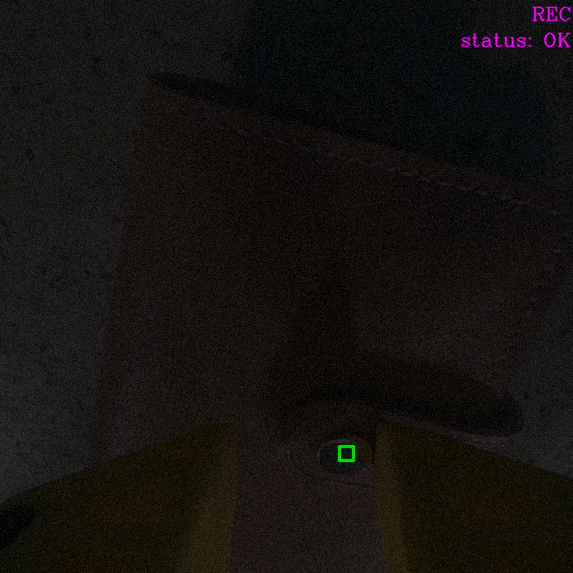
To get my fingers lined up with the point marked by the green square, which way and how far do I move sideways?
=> Estimate: 7mm right.
